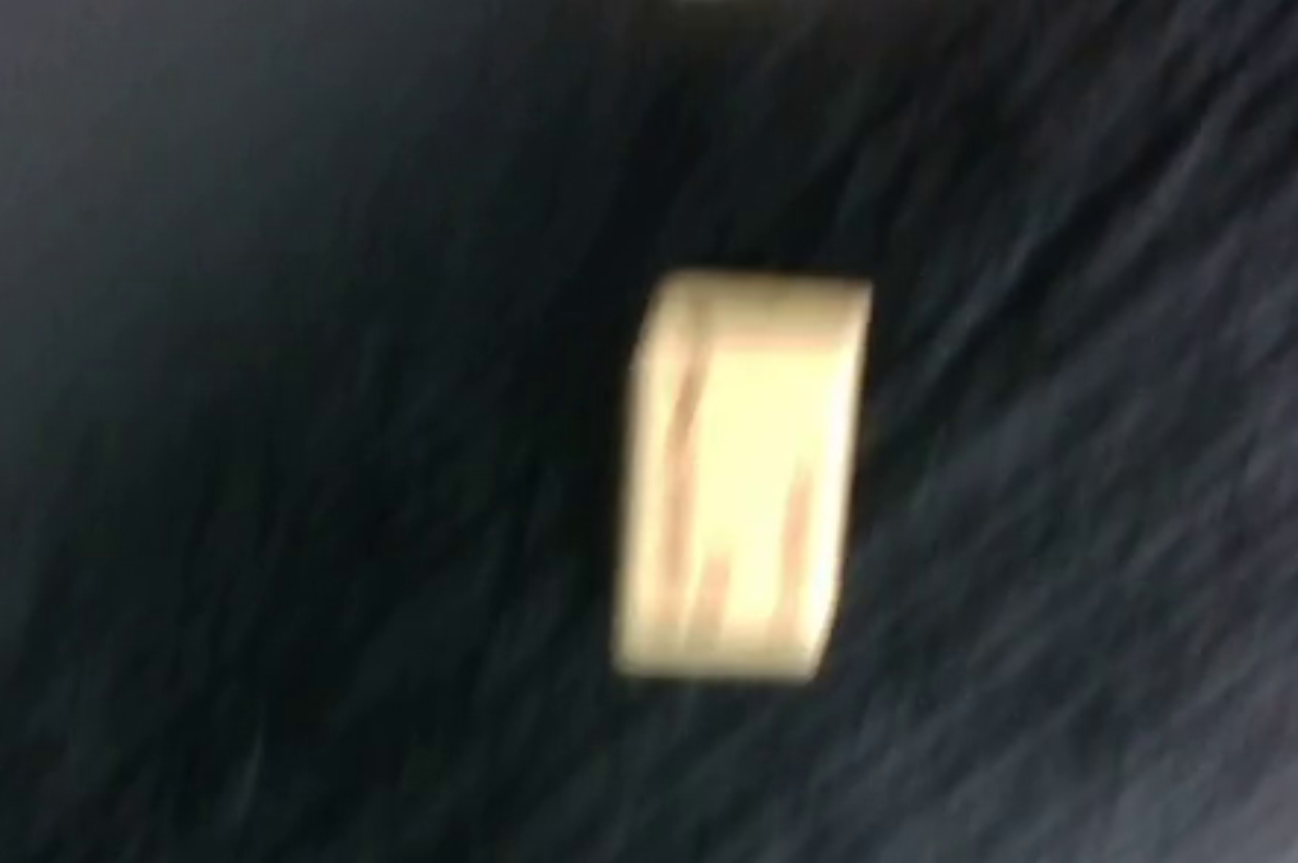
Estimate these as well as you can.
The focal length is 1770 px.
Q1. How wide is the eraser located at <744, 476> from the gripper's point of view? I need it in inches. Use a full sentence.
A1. The real width of the eraser located at <744, 476> is roughly 0.9 in.

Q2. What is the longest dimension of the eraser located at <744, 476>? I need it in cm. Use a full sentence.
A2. Measured end to end, the eraser located at <744, 476> is approximately 4.4 cm.

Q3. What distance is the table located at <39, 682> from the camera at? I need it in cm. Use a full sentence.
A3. In camera coordinates, the table located at <39, 682> has a depth of 20.3 cm.

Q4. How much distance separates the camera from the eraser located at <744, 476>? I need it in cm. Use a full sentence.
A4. The eraser located at <744, 476> sits 18.9 cm from the camera.

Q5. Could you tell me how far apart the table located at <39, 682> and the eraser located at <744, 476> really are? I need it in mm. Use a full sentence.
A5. The distance separating the table located at <39, 682> and the eraser located at <744, 476> is roughly 82 mm.

